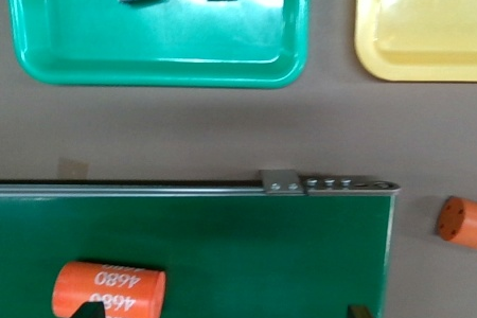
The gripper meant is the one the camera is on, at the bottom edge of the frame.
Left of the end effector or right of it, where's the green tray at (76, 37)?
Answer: Relative to my fingers, the green tray at (76, 37) is on my left.
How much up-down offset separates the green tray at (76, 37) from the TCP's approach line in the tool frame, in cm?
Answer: For the arm to point straight at the green tray at (76, 37), its up/down shift in the gripper's own frame is 15.1 centimetres up.
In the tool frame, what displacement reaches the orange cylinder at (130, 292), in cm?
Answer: In the gripper frame, the offset from the fingertips to the orange cylinder at (130, 292) is 8.8 centimetres to the left, 5.9 centimetres down and 15.6 centimetres forward.
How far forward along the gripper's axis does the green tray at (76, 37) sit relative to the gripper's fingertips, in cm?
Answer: For the fingertips to be even with the green tray at (76, 37), the arm must advance 22.6 centimetres.
